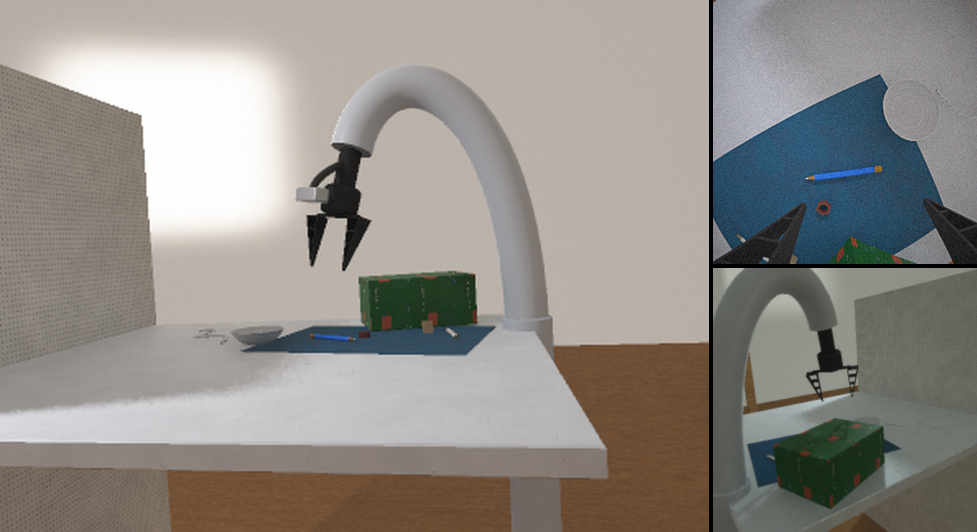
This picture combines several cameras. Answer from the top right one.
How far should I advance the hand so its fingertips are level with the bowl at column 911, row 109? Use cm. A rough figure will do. 16 centimeters
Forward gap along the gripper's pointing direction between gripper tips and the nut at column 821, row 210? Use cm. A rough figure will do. 10 centimeters
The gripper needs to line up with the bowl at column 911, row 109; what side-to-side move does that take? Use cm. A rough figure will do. 9 centimeters right
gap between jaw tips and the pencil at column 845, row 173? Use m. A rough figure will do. 0.12 meters
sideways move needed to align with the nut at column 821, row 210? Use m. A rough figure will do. 0.05 meters left
